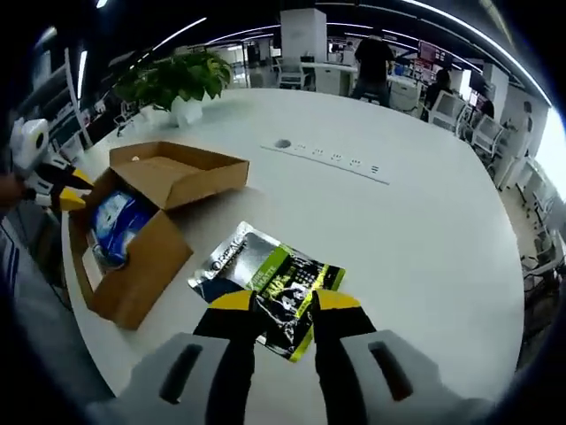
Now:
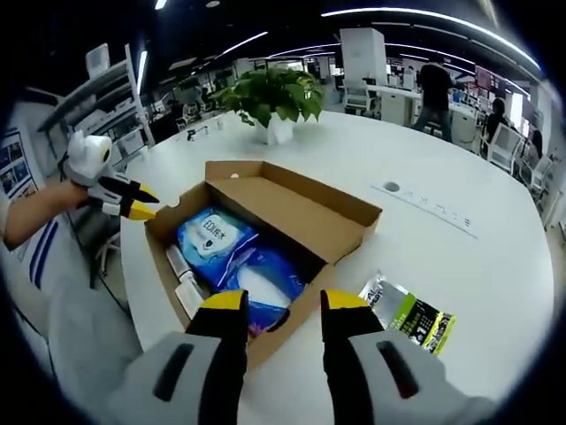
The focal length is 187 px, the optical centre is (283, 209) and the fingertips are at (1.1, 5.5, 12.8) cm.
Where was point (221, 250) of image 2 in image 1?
[114, 220]
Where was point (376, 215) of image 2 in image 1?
[231, 163]
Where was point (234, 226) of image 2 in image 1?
[125, 199]
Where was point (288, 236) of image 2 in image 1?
[143, 194]
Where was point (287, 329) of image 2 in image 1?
[140, 272]
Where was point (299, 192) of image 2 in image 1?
[185, 162]
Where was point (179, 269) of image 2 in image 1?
[91, 245]
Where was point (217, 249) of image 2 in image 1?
[112, 221]
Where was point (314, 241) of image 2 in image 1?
[157, 194]
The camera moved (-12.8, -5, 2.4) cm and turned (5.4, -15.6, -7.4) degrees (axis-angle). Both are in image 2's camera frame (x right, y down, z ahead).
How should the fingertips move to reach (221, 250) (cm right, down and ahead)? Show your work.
Same point in image 1: (114, 220)
Lens distortion: too large to triangulate
Depth ≈ 26.4 cm
Right of the camera ≈ -9.3 cm
Down from the camera ≈ 6.1 cm
From the fingertips = (right, down, depth) − fingertips = (-9.3, 6.1, 26.4) − (1.1, 5.5, 12.8) = (-10.4, 0.6, 13.6) cm
Between the fingers? no
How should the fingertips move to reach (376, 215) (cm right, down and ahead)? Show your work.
Same point in image 1: (231, 163)
Lens distortion: too large to triangulate
Depth ≈ 27.9 cm
Right of the camera ≈ 15.2 cm
Down from the camera ≈ 1.0 cm
From the fingertips = (right, down, depth) − fingertips = (15.2, 1.0, 27.9) − (1.1, 5.5, 12.8) = (14.1, -4.5, 15.1) cm
Between the fingers? no
